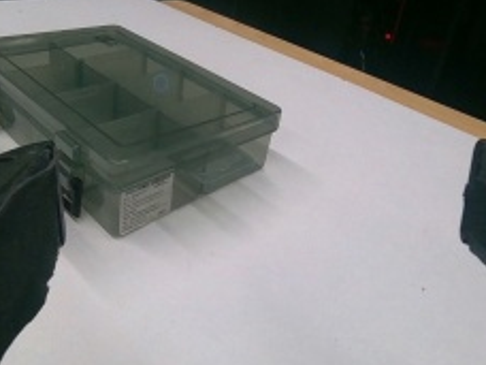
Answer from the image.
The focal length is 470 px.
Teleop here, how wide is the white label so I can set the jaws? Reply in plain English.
3.2 centimeters wide.

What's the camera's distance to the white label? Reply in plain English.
Estimated at 25.0 centimeters.

